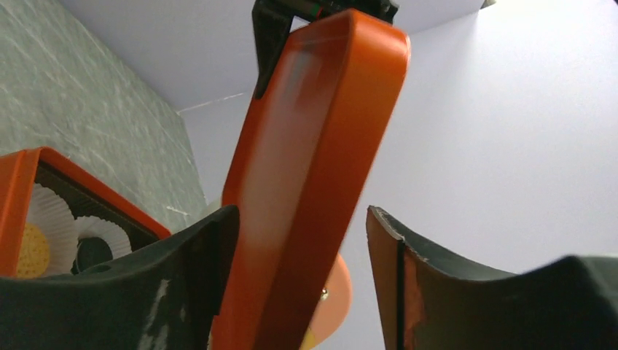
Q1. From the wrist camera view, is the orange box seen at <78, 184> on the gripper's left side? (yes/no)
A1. yes

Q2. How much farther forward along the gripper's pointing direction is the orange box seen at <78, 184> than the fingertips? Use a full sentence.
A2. Projected onto the approach axis, the distance from the fingertips to the orange box seen at <78, 184> comes to 9cm.

